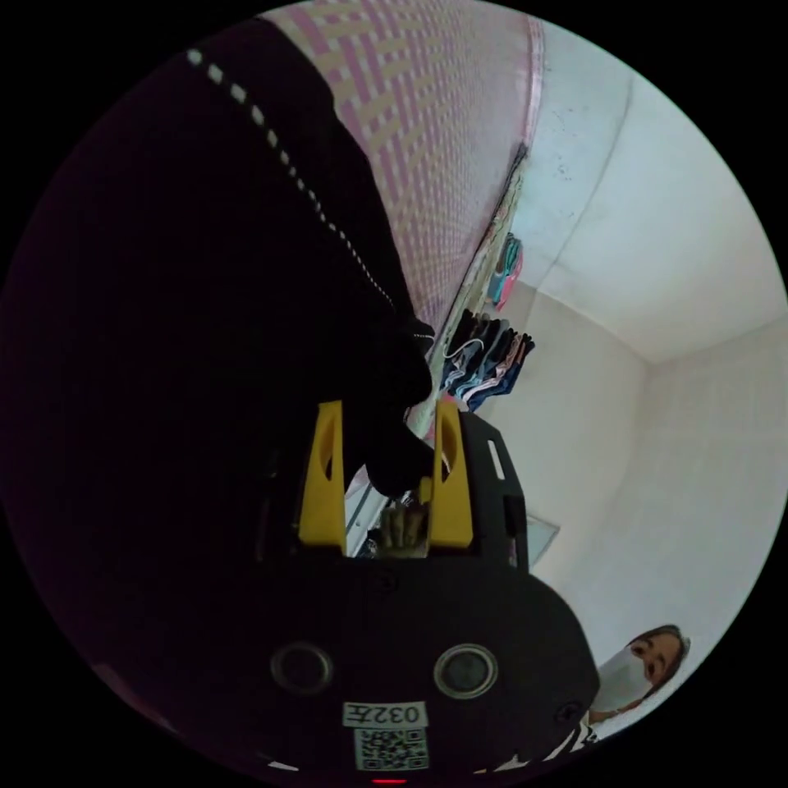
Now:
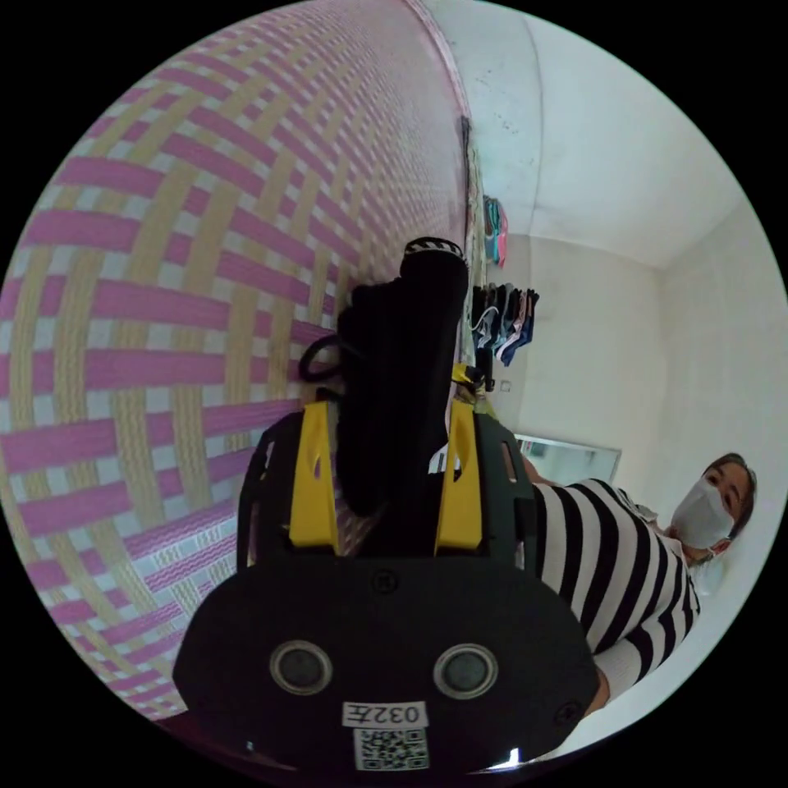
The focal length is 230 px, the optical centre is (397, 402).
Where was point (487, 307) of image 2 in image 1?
[473, 338]
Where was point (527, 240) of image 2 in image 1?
[533, 294]
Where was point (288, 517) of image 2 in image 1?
on the gripper
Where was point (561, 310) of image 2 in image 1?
[544, 373]
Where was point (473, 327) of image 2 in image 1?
[448, 355]
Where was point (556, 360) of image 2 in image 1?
[522, 421]
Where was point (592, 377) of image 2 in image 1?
[553, 448]
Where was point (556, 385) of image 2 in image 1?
[515, 446]
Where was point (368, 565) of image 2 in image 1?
on the gripper
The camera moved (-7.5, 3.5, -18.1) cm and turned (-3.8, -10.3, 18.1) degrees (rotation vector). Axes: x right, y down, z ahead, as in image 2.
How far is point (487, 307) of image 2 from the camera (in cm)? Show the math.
Same point in image 1: (473, 338)
Lens distortion: too large to triangulate
Estimated depth ≈ 84.8 cm
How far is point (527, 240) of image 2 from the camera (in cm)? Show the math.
Same point in image 1: (533, 294)
Lens distortion: too large to triangulate
Estimated depth ≈ 164.0 cm
